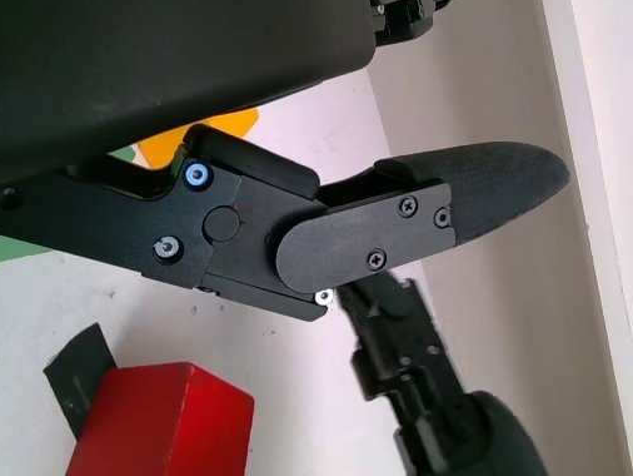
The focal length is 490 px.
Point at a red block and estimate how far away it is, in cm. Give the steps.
Location: (162, 420)
Edge pixels: (89, 419), (252, 419)
Span in the image = 252 − 89 = 163 px
True span ≈ 6.3 cm
Distance from the camera = focal length × true span / span in the image = 490 × 6.3 / 163 = 18.9 cm
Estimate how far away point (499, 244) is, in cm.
58.3
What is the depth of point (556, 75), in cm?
51.2
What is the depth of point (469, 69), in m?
0.55
